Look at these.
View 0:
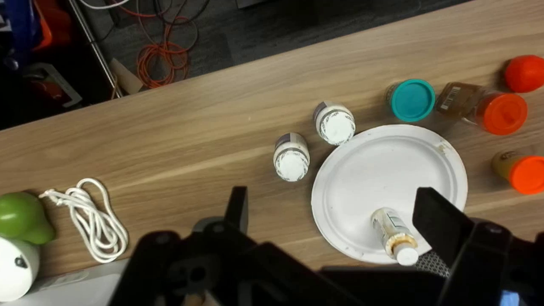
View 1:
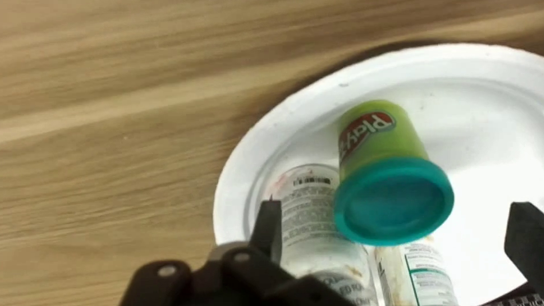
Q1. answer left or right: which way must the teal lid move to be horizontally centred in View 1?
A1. left

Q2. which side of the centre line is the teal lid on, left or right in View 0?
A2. right

